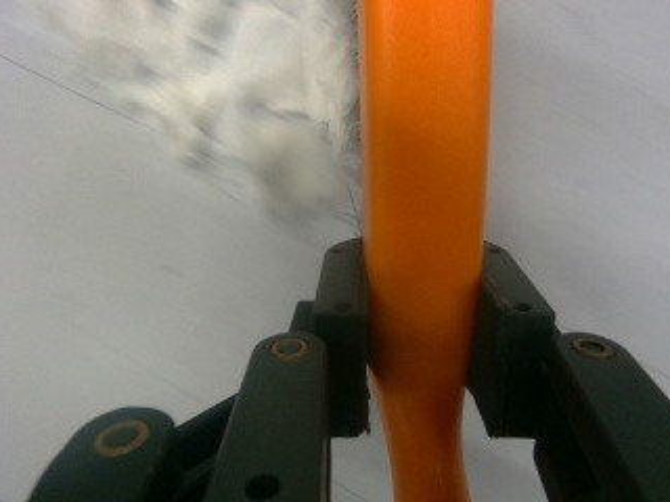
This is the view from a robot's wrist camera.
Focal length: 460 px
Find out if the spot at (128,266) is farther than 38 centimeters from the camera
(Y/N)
N
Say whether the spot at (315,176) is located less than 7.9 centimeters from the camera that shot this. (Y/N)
N
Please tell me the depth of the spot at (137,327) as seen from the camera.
19.3 centimeters
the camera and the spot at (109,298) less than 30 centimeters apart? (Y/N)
Y
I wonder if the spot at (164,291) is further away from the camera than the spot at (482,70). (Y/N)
Y
